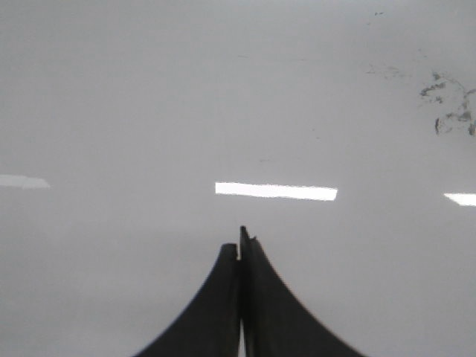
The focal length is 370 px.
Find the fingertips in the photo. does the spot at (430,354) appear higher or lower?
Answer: lower
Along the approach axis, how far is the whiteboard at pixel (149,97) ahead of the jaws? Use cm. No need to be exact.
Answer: 25 centimetres
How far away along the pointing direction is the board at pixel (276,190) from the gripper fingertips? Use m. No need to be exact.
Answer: 0.21 metres
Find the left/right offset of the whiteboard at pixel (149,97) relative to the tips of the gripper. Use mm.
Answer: left: 86 millimetres
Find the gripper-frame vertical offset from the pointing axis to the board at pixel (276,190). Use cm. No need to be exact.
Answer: down: 6 centimetres
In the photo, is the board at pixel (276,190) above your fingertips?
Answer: yes
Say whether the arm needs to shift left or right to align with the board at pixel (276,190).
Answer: right
